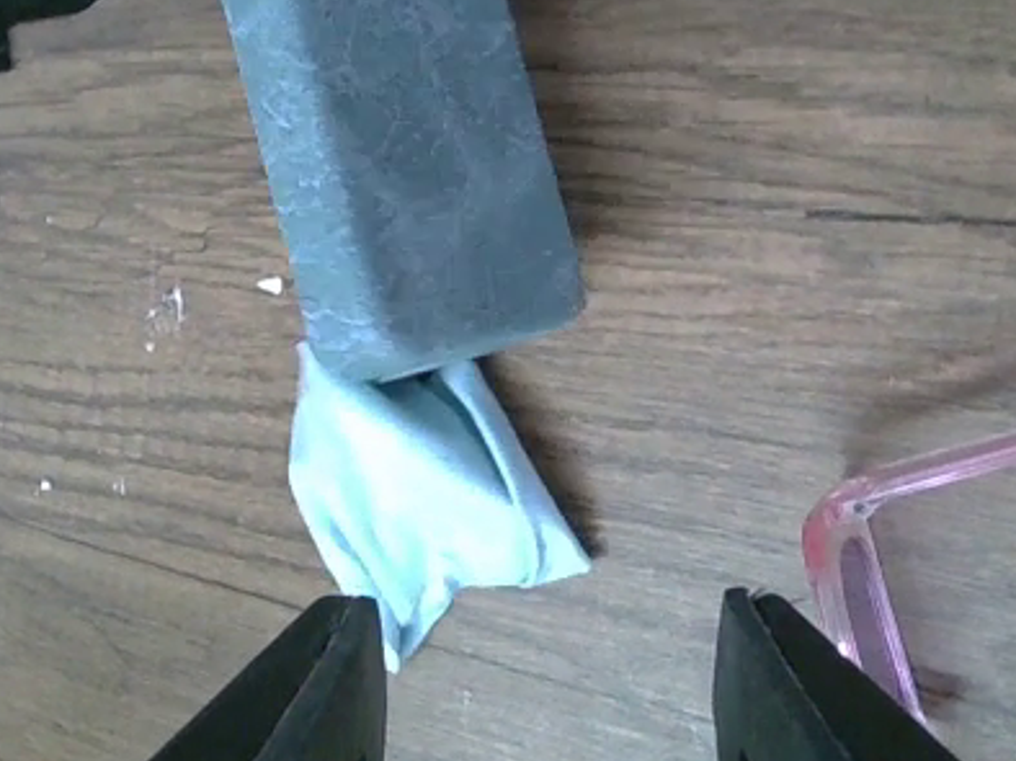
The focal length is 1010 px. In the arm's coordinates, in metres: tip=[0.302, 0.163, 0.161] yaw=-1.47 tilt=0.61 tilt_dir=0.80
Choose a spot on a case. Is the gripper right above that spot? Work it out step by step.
Case: at (370, 6)
Spot straight below the gripper: (813, 447)
Error right in the image ≈ -0.071 m
Error up in the image ≈ 0.091 m
Image right, in the arm's axes = (cos(yaw), sin(yaw)) = (cos(-1.47), sin(-1.47)) = (0.101, -0.995)
Image up, in the arm's axes = (-sin(yaw), cos(yaw)) = (0.995, 0.101)
Move = error right × image right + error up × image up = -0.071 × (0.101, -0.995) + 0.091 × (0.995, 0.101) = (0.083, 0.080) m
Goal = tip + move = (0.302, 0.163) + (0.083, 0.080) = (0.385, 0.243) m
Length of the move = √(0.083² + 0.080²) = 0.115 m
Lined up (within 0.02 m)? 0.115 ≥ 0.02, so no
